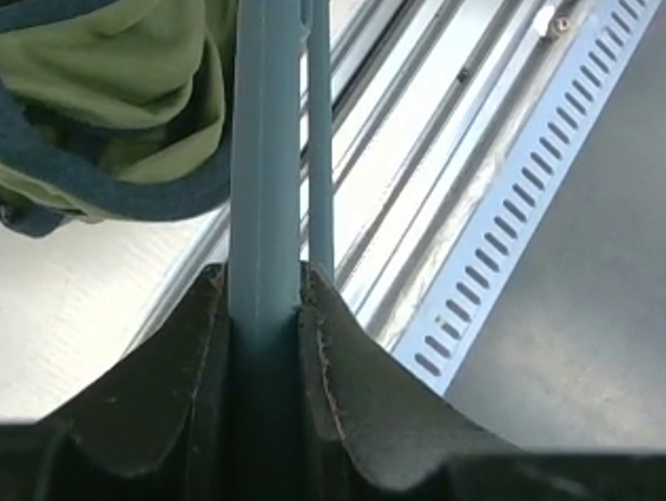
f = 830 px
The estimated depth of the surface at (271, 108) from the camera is 5 inches.
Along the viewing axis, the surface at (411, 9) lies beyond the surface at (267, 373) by 13 inches.
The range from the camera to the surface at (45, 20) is 11 inches.
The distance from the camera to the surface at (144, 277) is 15 inches.
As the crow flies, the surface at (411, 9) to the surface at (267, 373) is 14 inches.
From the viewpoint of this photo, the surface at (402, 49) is 17 inches away.
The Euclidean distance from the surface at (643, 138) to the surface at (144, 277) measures 12 inches.
